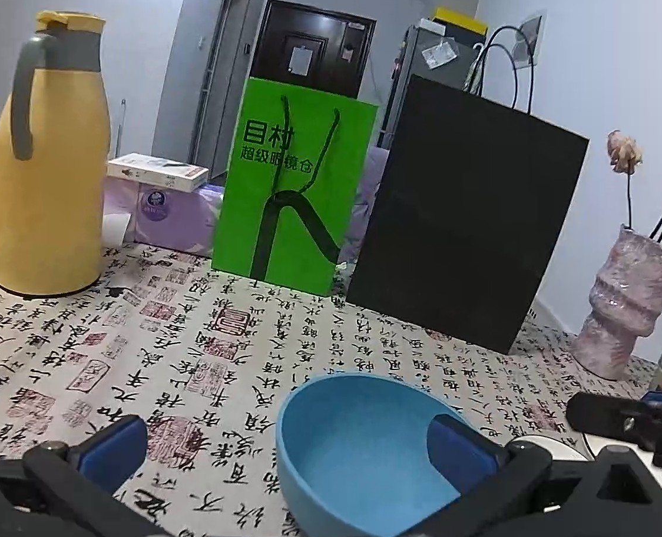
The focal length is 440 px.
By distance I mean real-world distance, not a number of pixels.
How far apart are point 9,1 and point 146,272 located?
10.971 ft

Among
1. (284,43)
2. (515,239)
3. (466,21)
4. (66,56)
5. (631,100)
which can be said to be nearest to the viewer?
(66,56)

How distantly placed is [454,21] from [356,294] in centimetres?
312.3

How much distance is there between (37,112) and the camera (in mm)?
350

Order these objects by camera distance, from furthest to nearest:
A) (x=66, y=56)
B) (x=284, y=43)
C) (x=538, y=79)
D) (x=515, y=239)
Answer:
(x=284, y=43), (x=538, y=79), (x=515, y=239), (x=66, y=56)

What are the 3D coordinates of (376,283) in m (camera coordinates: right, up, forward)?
(0.064, -0.021, 0.620)

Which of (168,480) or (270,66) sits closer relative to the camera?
(168,480)

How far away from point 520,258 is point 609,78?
128.2 cm

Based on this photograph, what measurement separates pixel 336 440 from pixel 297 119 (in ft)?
1.341

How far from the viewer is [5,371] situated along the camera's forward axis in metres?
0.295

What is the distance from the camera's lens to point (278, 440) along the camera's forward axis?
0.239 meters

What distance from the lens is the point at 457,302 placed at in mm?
607

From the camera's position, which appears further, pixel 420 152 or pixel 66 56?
pixel 420 152

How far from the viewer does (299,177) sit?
0.581m

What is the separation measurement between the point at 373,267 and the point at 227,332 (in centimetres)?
23.5

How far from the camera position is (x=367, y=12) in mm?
4267

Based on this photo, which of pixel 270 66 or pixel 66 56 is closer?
pixel 66 56

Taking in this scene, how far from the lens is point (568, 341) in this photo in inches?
29.24

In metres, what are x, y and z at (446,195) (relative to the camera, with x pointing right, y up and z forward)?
(0.154, 0.099, 0.571)

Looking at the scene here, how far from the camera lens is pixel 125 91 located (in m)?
2.505

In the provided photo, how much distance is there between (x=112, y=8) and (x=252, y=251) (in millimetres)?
2735

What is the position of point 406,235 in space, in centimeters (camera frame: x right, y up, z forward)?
(10.2, 4.5, 59.4)

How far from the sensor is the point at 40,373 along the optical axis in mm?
317
